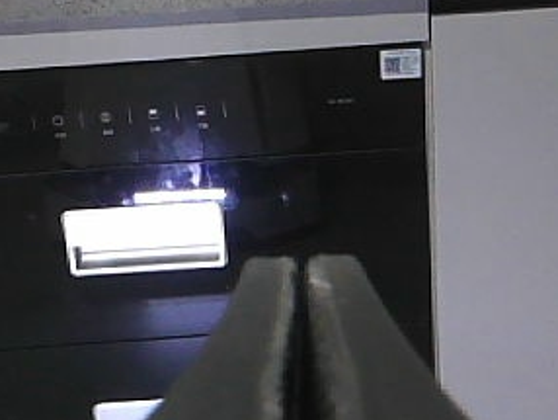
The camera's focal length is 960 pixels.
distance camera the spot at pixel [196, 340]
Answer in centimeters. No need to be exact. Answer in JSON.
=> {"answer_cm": 109}
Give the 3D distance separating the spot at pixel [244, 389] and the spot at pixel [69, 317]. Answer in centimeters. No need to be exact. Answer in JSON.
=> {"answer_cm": 102}
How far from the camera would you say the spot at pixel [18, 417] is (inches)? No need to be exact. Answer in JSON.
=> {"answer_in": 45}
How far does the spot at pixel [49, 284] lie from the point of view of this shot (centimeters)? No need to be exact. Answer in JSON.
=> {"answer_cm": 106}
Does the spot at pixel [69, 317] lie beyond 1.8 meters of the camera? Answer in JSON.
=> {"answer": false}
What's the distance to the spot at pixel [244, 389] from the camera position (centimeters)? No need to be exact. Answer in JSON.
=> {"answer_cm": 9}
